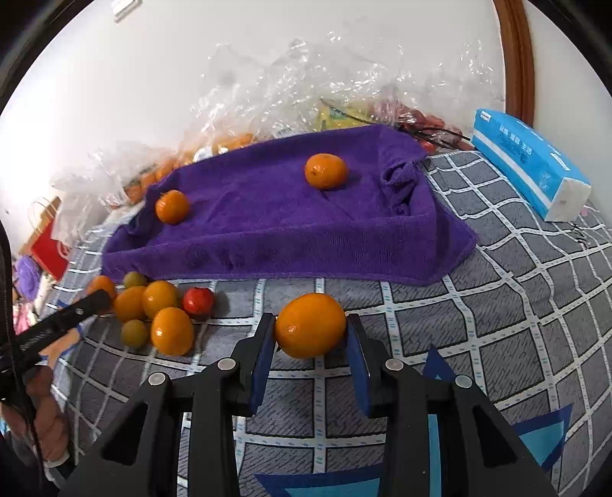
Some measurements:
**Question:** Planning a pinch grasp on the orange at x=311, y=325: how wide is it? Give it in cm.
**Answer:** 3.4 cm

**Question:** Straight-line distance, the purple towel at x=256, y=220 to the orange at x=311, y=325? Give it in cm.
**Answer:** 14.8 cm

